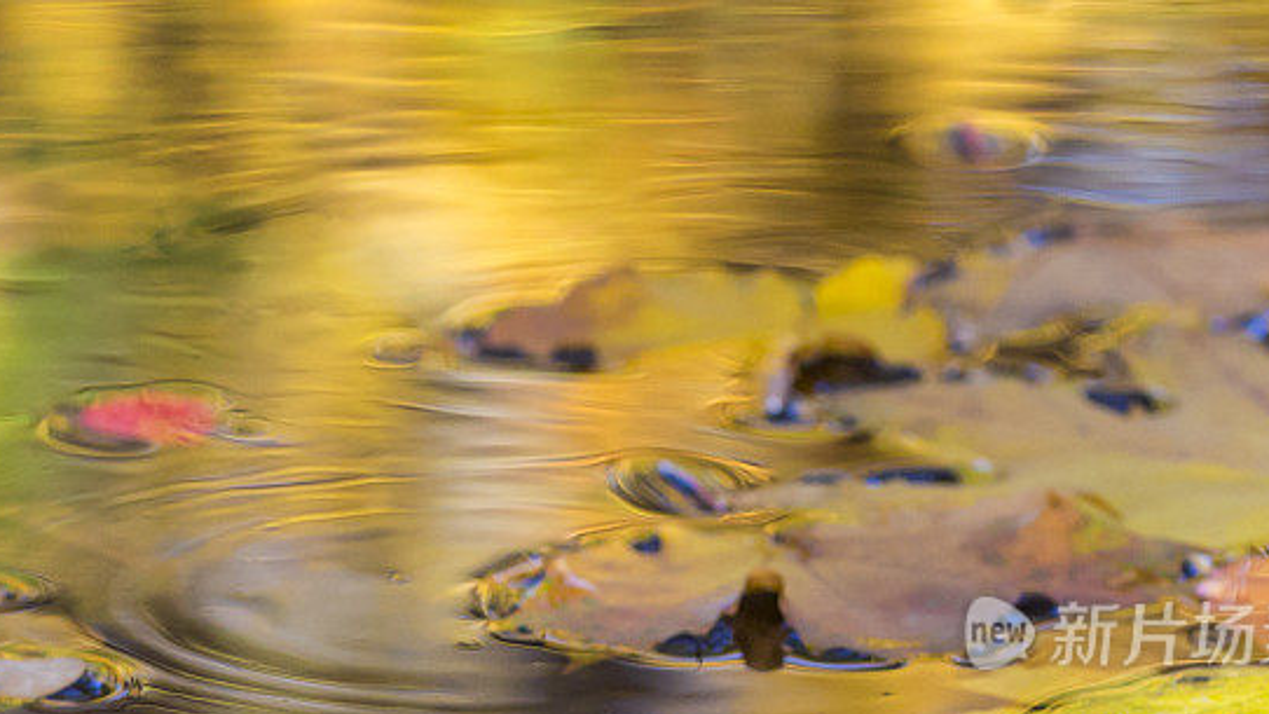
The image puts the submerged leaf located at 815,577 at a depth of thirty-eight centimetres.
